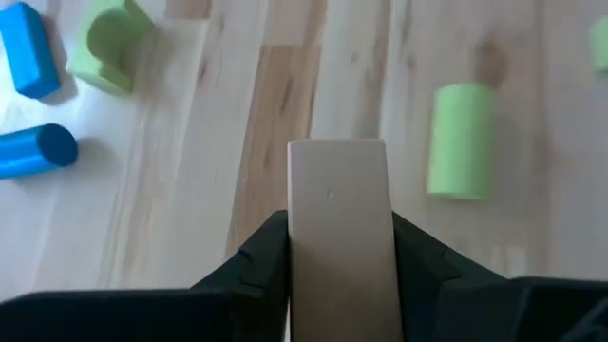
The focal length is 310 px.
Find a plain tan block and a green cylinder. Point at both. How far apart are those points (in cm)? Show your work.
Plain tan block: pixel (338, 218), depth: about 8.9 cm
Green cylinder: pixel (460, 141), depth: about 16.2 cm
Gap in the image plane: about 7.8 cm
Depth gap = 16.2 - 8.9 = 7.3 cm
Total distance = sqrt(gap in the image plane^2 + depth gap^2) = sqrt(7.8^2 + 7.3^2) = 10.7 cm
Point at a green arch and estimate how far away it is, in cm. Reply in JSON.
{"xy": [112, 43], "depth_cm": 22.2}
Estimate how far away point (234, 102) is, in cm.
21.4
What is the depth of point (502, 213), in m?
0.177
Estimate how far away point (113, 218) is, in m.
0.213
